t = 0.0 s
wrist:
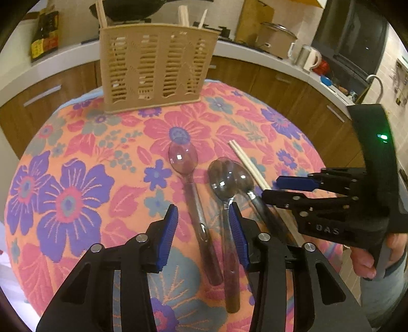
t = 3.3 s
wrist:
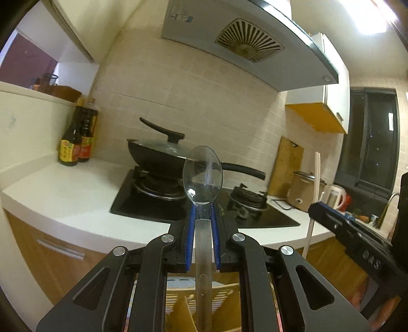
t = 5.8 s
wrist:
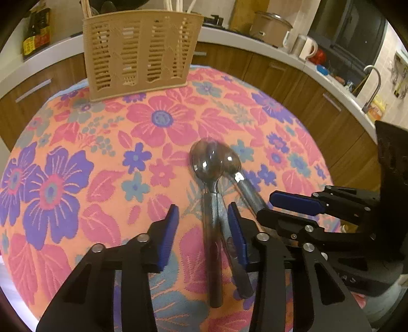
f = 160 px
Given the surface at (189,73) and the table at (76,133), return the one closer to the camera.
the table at (76,133)
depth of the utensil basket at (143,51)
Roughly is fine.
approximately 17 centimetres
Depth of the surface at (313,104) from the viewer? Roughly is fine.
approximately 72 centimetres
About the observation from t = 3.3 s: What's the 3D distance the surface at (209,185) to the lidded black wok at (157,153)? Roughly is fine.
approximately 33 centimetres
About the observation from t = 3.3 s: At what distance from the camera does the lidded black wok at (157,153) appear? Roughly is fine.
approximately 43 centimetres
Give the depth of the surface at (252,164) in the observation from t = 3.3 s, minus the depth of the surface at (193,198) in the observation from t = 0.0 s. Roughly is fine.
87 centimetres
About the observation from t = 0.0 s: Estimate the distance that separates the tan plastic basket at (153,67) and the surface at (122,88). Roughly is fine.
approximately 6 centimetres
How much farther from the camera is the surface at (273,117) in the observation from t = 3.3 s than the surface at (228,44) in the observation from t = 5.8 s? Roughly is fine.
60 centimetres
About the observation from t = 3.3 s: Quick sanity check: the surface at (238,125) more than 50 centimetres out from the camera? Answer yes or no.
yes
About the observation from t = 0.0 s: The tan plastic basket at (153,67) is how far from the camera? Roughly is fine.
approximately 19 centimetres
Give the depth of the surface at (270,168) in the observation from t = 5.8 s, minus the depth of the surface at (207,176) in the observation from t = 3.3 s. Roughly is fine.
7 centimetres
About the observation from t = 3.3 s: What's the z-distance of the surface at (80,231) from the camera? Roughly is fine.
approximately 22 centimetres
